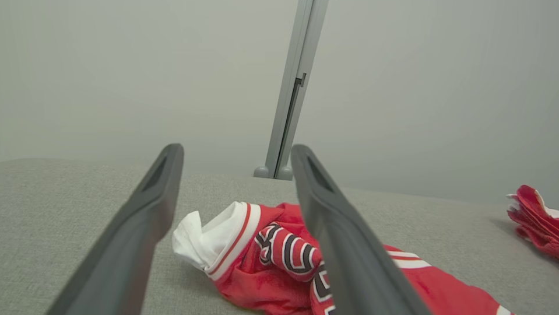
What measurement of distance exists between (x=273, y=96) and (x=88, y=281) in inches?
26.38

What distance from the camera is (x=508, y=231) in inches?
18.95

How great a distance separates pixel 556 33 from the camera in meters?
0.74

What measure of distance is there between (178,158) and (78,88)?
71.5 cm

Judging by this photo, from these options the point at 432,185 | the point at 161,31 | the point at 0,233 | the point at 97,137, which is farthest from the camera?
the point at 432,185

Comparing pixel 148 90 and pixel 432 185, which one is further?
pixel 432 185

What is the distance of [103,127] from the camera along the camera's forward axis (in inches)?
26.52

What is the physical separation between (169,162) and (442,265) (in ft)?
1.22

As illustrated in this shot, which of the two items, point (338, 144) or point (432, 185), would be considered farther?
point (432, 185)

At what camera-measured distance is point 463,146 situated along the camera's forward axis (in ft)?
2.79

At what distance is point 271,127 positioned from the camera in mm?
737

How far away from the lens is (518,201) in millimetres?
462

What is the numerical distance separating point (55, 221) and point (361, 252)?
34.9cm

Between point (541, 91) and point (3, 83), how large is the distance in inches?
54.74

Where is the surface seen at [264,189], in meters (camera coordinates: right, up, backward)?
(-0.024, -0.050, -0.451)

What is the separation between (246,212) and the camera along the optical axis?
258 mm

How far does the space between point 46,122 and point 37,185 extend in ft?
1.40

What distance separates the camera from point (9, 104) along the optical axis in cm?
61.2

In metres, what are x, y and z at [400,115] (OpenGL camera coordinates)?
(0.317, 0.113, -0.783)

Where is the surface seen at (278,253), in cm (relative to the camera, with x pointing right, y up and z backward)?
(-0.2, -7.6, -23.4)

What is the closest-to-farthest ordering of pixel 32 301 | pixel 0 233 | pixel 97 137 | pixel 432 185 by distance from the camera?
1. pixel 32 301
2. pixel 0 233
3. pixel 97 137
4. pixel 432 185

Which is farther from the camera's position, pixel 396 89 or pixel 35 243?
pixel 396 89

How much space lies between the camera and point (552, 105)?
2.719ft
